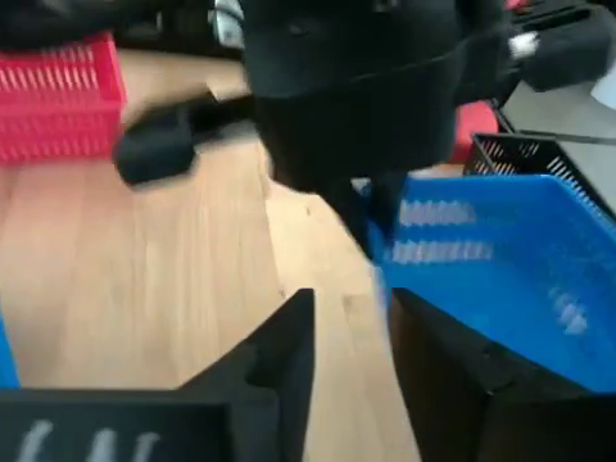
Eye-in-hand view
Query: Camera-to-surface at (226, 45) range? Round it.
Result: 45 centimeters
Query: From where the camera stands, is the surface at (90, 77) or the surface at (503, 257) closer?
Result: The surface at (503, 257)
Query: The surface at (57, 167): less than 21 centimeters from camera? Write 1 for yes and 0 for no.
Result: 0
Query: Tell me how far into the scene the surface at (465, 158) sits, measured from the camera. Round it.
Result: 44 centimeters
